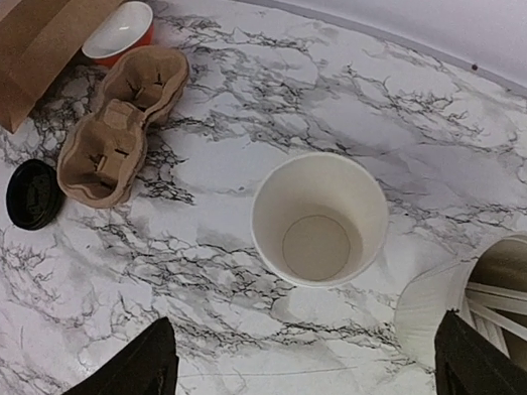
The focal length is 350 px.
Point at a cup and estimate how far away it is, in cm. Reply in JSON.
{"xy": [318, 217], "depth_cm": 32.1}
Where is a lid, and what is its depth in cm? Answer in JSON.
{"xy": [34, 194], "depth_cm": 35.6}
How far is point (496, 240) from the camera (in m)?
0.195
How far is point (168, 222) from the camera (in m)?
0.362
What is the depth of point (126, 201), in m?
0.371
